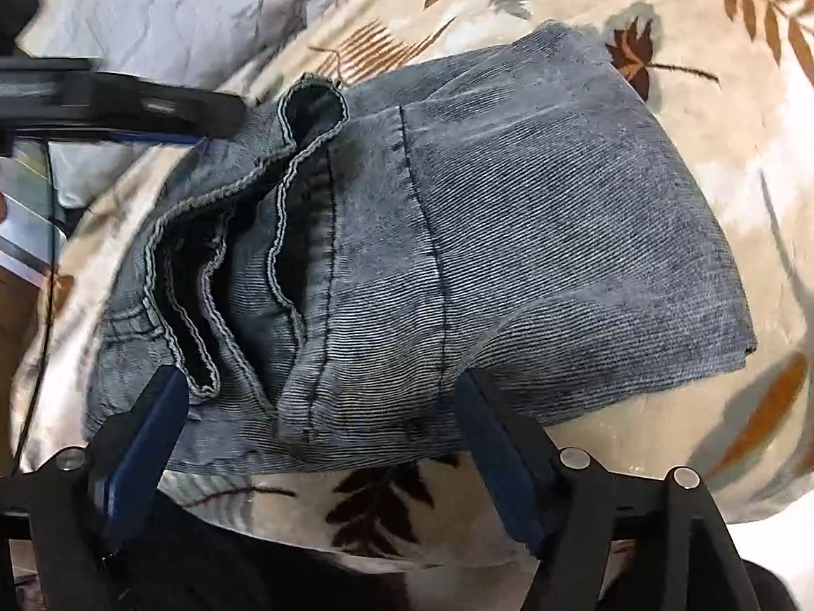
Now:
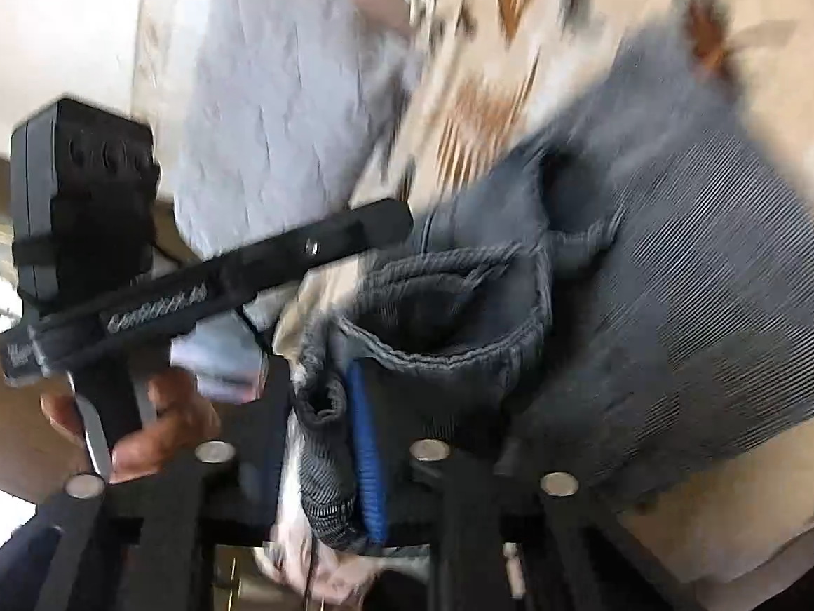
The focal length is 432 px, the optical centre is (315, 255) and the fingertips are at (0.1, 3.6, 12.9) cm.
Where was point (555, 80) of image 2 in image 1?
[459, 41]
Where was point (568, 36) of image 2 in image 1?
[489, 12]
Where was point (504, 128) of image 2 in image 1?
[388, 68]
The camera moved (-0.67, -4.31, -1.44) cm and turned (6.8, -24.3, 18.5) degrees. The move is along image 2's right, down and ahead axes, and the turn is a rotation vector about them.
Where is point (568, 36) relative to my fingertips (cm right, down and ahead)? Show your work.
In image 1: (489, 12)
Lens distortion: too large to triangulate
Estimated depth ≈ 22.3 cm
Right of the camera ≈ 16.7 cm
Down from the camera ≈ -14.5 cm
From the fingertips = (right, down, depth) - fingertips = (16.7, -14.5, 22.3) - (0.1, 3.6, 12.9) = (16.6, -18.1, 9.4) cm
Between the fingers? no
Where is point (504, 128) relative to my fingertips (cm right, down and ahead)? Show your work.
In image 1: (388, 68)
Lens distortion: noticeable, but triangulation still works here
Corrected for the turn = (388, 68) rotated by (-6.8, 24.3, -18.5) degrees = (525, 58)
Shift in y = 58 - 128 = -70 px
Pixels from centre = 58 - 255 = -197 px
Depth = (focal length × move down - pixels from centre × move ahead) / shift = (432 × (-4.31) - (-197) × (-1.44)) / (-70) = (-1861.92 - 283.68) / (-70) = -2145.6 / (-70) = 30.7 cm
Right of the camera ≈ 14.8 cm
Down from the camera ≈ -9.9 cm
From the fingertips = (right, down, depth) - fingertips = (14.8, -9.9, 30.7) - (0.1, 3.6, 12.9) = (14.7, -13.5, 17.8) cm
Between the fingers? no
